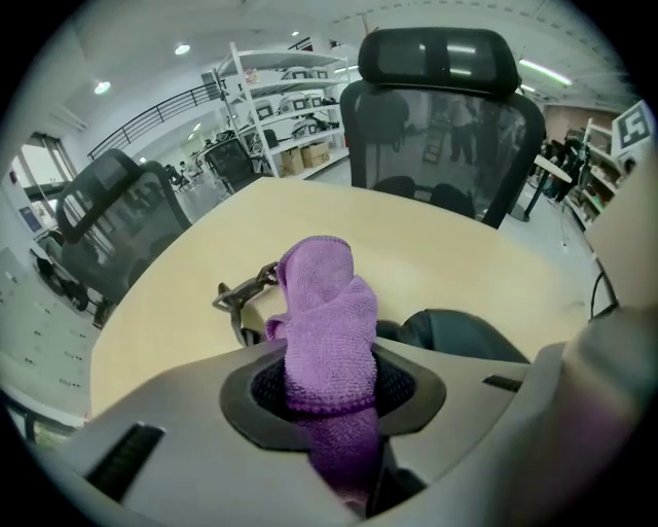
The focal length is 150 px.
closer one (the cloth located at (327, 319), the strap located at (242, 300)) = the cloth
pixel (469, 269) depth from viewpoint = 17.2 centimetres
camera-to-pixel (303, 126) distance = 193.5 centimetres
